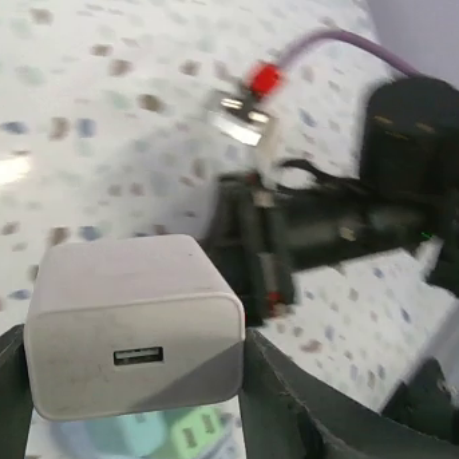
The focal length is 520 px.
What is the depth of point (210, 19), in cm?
49.2
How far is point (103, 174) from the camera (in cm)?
40.2
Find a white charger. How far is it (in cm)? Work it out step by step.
Position in the image: (134, 329)
Endpoints: (25, 336), (243, 316)
Apparent span = √((243 - 25)² + (336 - 316)²) = 219 px
Real span ≈ 5.1 cm
Distance = focal length · real span / apparent span = 520 · 5.1 / 219 = 12.1 cm
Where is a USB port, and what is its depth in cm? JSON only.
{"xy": [131, 356], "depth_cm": 12.4}
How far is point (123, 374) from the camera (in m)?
0.124
